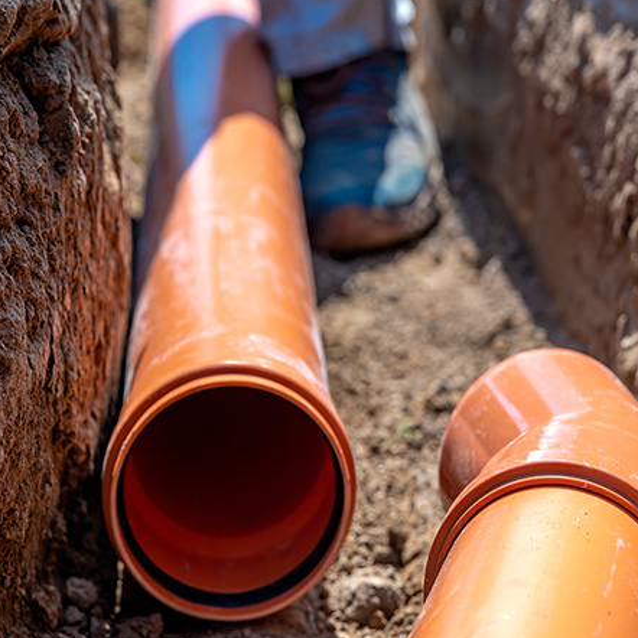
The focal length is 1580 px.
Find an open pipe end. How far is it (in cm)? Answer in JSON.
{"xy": [228, 503], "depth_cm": 118.6}
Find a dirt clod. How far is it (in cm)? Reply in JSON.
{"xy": [368, 596], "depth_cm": 115.7}
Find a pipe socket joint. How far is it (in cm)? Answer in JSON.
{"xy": [572, 452], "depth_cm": 100.0}
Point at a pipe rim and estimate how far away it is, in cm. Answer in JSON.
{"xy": [611, 492], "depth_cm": 98.0}
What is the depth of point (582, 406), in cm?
106.6
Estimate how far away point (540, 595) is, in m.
0.910
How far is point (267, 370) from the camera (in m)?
1.071
